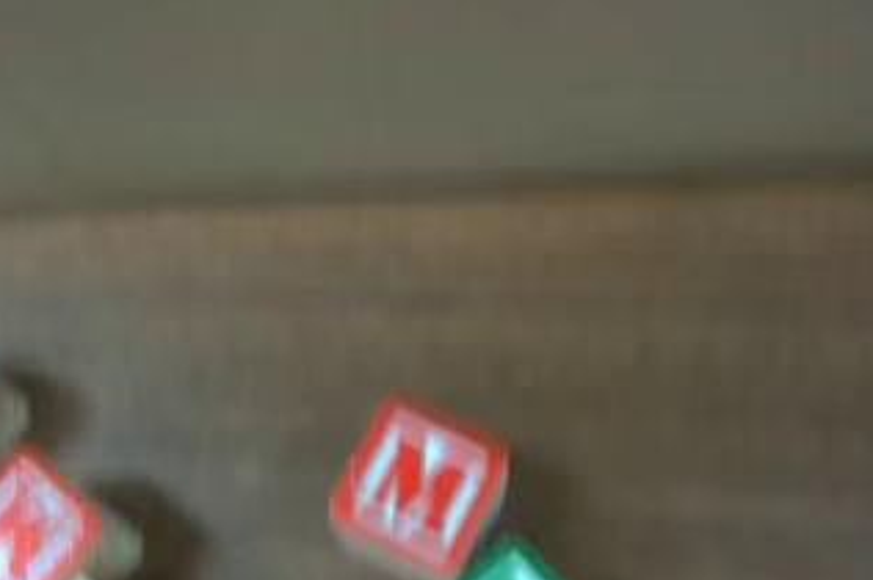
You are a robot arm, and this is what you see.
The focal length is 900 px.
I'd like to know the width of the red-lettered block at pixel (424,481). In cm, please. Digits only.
3.2

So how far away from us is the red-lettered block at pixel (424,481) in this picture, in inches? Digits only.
7.6

